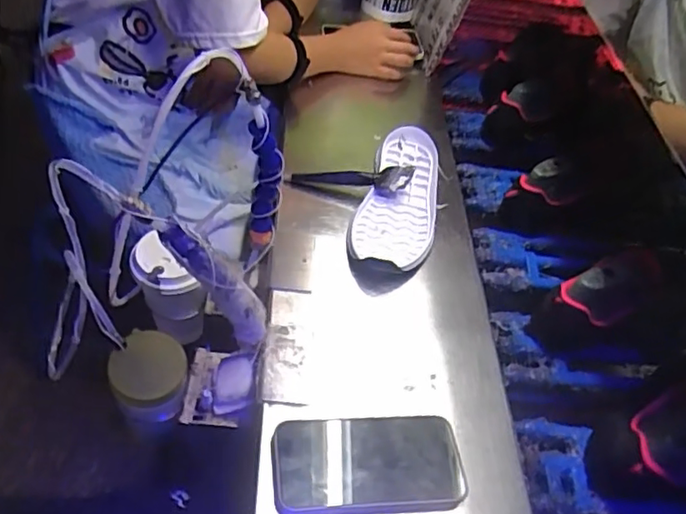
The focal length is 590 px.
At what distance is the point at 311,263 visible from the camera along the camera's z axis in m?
0.666

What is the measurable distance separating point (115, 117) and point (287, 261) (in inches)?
16.52

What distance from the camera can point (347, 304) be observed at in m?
0.638

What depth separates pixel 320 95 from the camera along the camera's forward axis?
96.2 cm

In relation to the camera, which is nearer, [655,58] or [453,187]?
[453,187]

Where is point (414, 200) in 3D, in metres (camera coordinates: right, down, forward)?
(0.092, -0.073, 0.776)

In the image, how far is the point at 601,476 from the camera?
23.78 inches

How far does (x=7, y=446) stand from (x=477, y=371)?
1.226 m

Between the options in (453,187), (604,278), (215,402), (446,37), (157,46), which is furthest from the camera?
(446,37)

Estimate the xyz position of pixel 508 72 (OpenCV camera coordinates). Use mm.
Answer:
(274, -306, 1006)

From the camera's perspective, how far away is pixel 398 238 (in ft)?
2.341

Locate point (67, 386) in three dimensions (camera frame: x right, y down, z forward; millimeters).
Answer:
(-672, 317, 1396)

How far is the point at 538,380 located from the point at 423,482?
0.236 meters

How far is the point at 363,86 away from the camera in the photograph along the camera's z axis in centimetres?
98.7

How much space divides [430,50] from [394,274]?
53.3 centimetres

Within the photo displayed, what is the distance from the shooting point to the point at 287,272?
2.155ft

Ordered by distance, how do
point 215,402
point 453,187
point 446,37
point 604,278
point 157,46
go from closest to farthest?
1. point 215,402
2. point 604,278
3. point 453,187
4. point 157,46
5. point 446,37

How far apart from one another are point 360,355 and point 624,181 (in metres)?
0.496

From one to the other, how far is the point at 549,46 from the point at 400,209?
0.445 meters

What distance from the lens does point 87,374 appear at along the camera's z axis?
4.556 ft

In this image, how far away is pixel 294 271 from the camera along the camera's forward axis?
0.658 metres

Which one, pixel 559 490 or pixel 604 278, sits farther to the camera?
pixel 604 278

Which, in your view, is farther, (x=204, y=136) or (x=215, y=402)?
(x=204, y=136)
